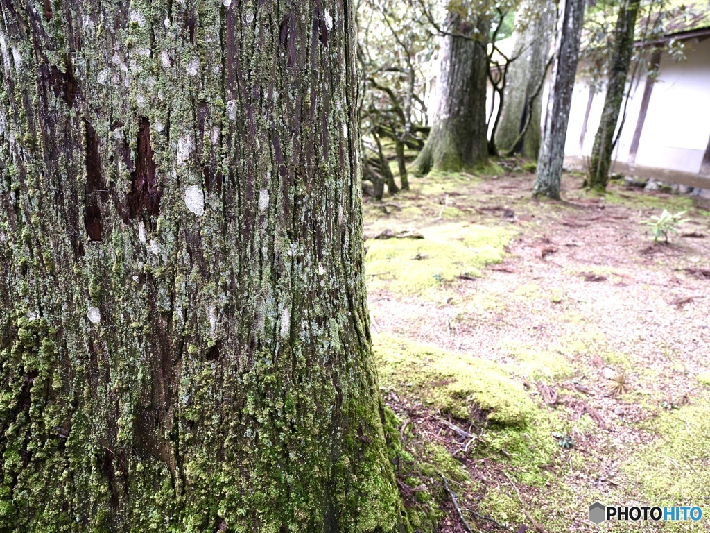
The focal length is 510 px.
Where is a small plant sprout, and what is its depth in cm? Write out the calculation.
Location: (665, 224)
Opposite edges: (651, 230), (686, 212)
Size in pixels = √((686 − 651)² + (230 − 212)²) = 39 px
Actual size ≈ 26.2 cm
Distance from the camera = focal length × actual size / size in pixels = 510 × 26.2 / 39 = 342.6 cm
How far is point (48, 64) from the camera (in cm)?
94.6
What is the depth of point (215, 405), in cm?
105.6
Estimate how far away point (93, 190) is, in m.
0.979
